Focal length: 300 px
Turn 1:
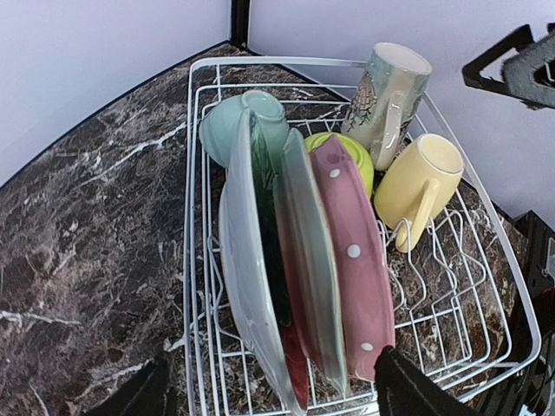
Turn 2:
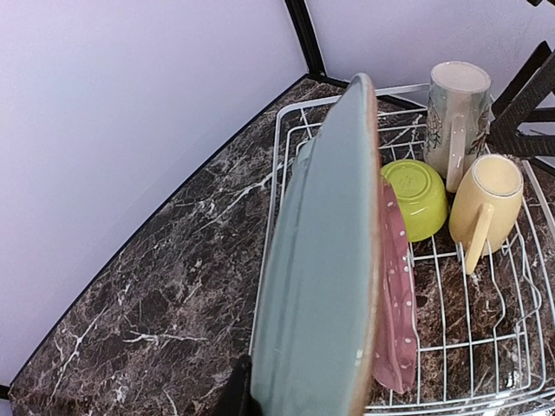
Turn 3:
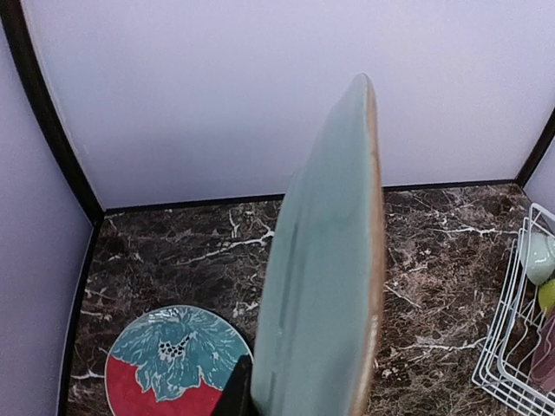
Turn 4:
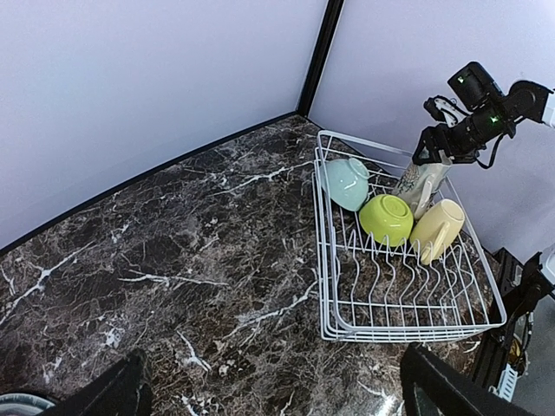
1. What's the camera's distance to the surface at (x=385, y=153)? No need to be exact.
78 centimetres.
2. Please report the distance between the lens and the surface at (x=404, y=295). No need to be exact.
48 centimetres.
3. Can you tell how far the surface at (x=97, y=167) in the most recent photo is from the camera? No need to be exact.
48 centimetres.
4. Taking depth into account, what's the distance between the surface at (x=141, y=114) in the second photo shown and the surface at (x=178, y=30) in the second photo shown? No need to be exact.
17 centimetres.
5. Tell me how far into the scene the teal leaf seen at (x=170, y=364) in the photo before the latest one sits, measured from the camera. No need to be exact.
36 centimetres.
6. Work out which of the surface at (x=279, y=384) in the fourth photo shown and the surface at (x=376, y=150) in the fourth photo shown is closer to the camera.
The surface at (x=279, y=384) in the fourth photo shown.
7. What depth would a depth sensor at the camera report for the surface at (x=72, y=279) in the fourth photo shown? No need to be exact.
38 centimetres.
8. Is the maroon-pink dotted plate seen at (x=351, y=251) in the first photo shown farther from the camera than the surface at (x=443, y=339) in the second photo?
No.
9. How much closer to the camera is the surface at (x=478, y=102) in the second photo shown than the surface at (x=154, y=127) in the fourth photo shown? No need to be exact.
28 centimetres.
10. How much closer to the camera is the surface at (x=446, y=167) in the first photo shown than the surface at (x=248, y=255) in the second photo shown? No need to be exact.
19 centimetres.
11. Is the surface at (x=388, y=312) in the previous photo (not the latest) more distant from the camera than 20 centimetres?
Yes.
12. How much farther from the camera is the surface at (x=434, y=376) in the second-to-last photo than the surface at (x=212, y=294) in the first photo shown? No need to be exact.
6 centimetres.
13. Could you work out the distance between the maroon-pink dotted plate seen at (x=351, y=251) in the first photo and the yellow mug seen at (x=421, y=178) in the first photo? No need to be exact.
17 centimetres.
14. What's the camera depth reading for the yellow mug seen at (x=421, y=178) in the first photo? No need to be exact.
26 centimetres.
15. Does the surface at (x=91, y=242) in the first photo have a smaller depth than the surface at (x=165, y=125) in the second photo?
Yes.
